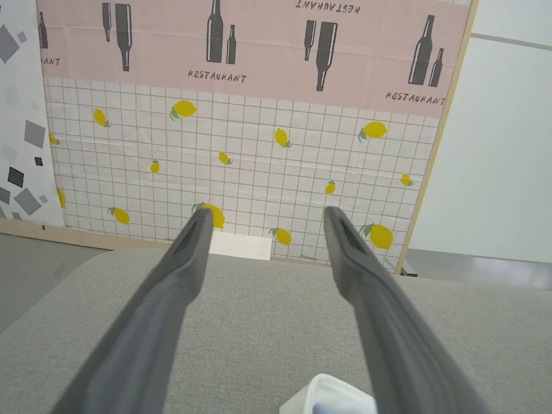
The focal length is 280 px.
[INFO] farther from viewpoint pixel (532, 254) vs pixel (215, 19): pixel (532, 254)
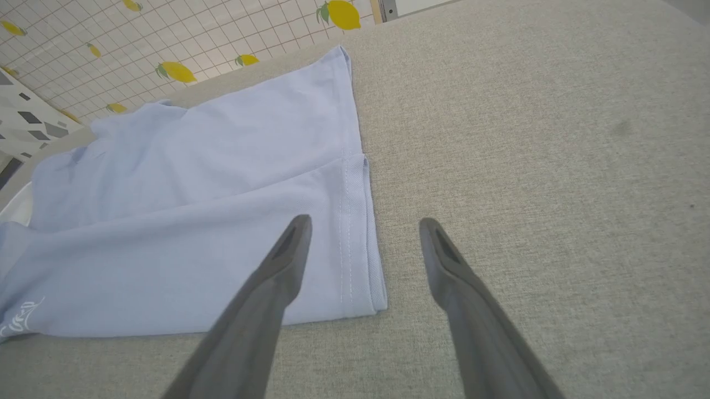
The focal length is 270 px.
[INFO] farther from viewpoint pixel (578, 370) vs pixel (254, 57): pixel (254, 57)
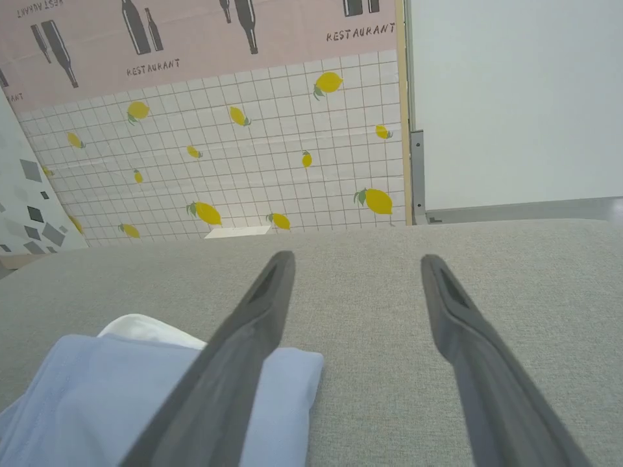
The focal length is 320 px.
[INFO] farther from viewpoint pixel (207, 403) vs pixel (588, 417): pixel (588, 417)
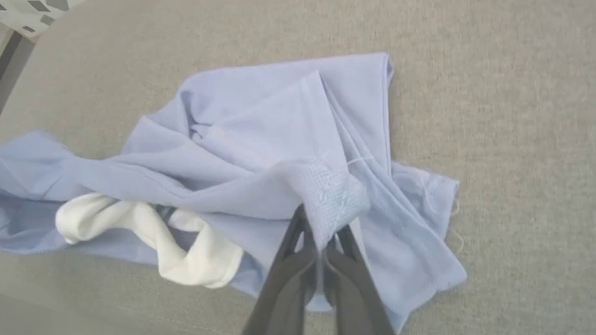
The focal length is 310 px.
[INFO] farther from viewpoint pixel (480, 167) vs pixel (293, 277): pixel (480, 167)
